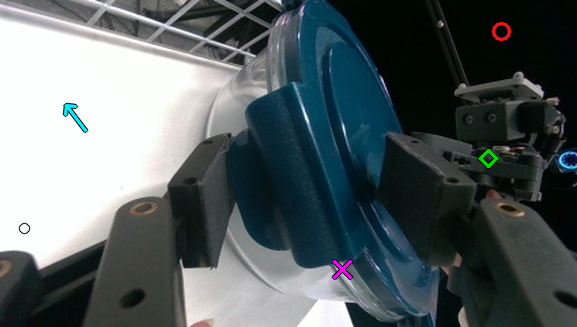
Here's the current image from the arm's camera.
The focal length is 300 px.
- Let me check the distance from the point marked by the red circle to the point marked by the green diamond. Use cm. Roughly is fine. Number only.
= 120
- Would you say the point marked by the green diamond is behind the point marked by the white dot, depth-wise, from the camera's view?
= Yep.
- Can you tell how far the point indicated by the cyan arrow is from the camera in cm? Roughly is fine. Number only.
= 10
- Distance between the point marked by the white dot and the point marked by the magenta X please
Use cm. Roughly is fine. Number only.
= 9
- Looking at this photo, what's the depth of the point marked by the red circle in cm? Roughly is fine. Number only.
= 106
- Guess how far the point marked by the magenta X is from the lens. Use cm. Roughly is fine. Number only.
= 10
